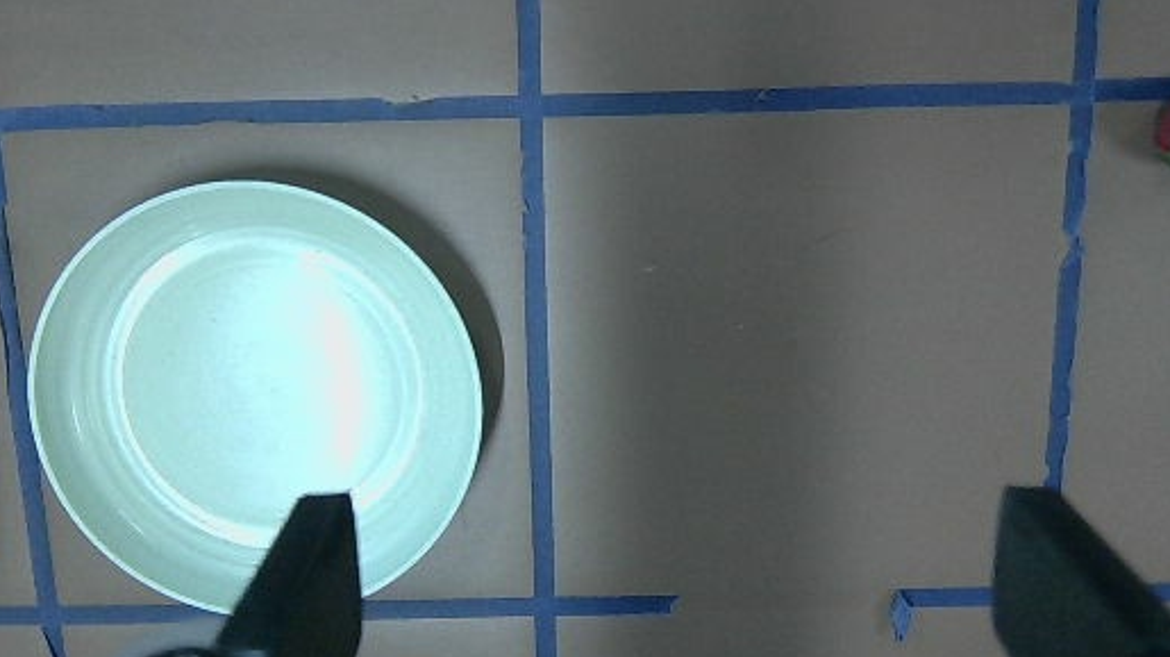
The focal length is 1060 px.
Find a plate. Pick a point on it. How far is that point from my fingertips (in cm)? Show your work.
Where the fingertips would meet: at (674, 522), depth ≈ 15.9 cm
Plate: at (248, 348), depth ≈ 47.5 cm
Forward = object depth - fingertip depth = 47.5 - 15.9 = 31.6 cm
Right of the fingertips ≈ -16.8 cm
Down from the fingertips ≈ -0.1 cm
Total distance = √(forward² + right² + down²) = √(31.6² + (-16.8)² + (-0.1)²) = 35.8 cm
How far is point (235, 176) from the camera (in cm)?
46.4
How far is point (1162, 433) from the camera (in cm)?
48.9
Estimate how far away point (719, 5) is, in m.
0.449
